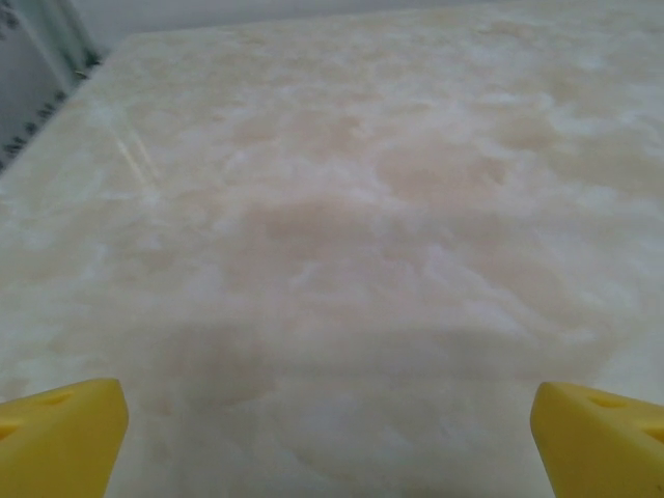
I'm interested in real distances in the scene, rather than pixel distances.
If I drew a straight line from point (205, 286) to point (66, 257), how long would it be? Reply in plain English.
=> Straight-line distance, point (205, 286) to point (66, 257): 90 millimeters.
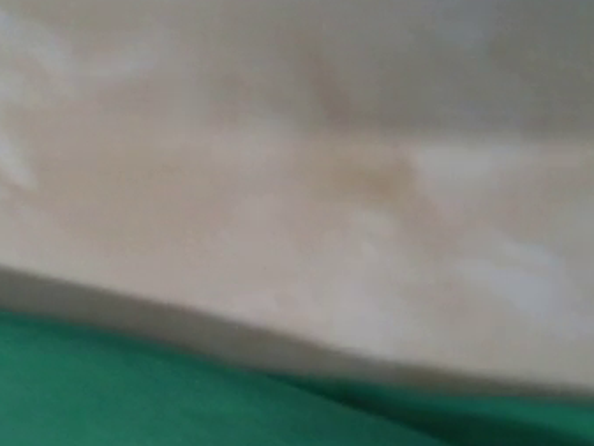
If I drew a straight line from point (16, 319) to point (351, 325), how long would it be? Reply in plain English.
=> Straight-line distance, point (16, 319) to point (351, 325): 79 millimeters.
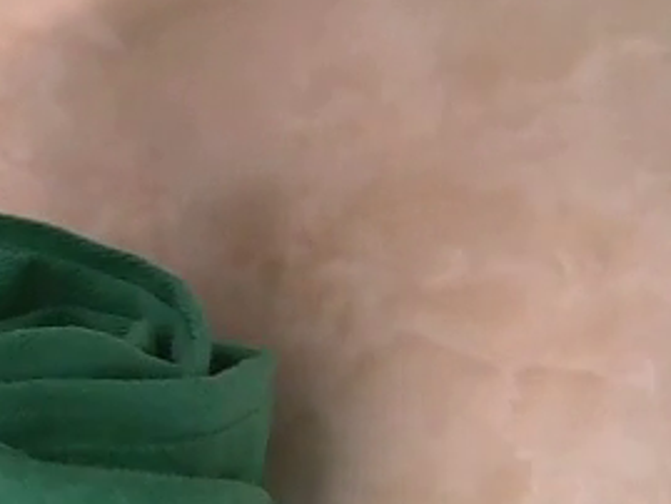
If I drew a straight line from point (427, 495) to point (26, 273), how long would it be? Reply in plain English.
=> Straight-line distance, point (427, 495) to point (26, 273): 110 millimeters.
